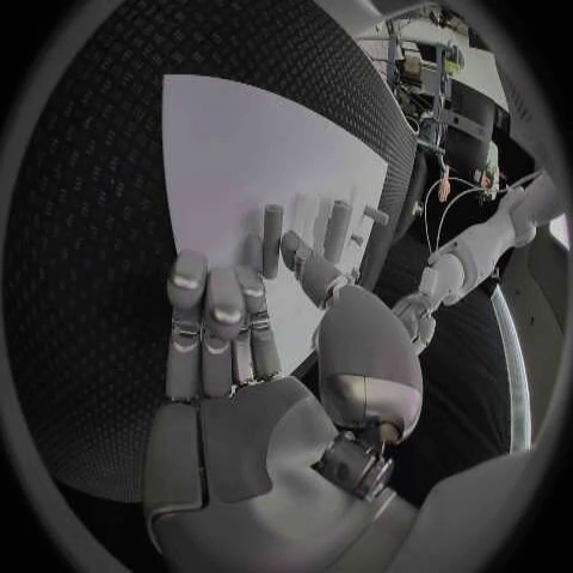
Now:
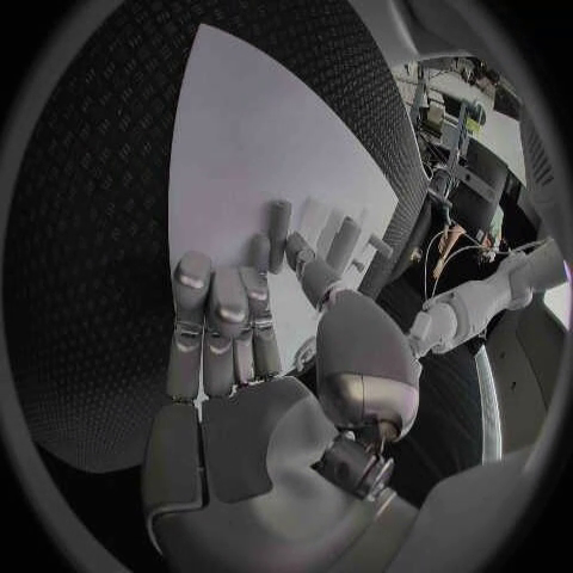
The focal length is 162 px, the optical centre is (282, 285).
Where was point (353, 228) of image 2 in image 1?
[344, 210]
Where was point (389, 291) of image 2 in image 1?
[396, 251]
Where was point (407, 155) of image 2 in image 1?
[389, 118]
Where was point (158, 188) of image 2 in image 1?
[160, 234]
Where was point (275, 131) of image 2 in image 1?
[254, 148]
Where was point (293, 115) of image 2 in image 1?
[267, 126]
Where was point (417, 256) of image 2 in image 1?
[418, 209]
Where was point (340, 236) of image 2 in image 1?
[332, 223]
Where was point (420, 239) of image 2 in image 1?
[419, 192]
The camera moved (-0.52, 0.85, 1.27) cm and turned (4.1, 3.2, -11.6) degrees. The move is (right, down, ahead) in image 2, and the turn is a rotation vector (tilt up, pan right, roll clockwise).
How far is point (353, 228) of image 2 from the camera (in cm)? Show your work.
Match in image 1: (344, 210)
Lens distortion: too large to triangulate
Depth ≈ 15.1 cm
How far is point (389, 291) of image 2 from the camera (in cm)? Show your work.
Match in image 1: (396, 251)
Lens distortion: too large to triangulate
Depth ≈ 177.7 cm
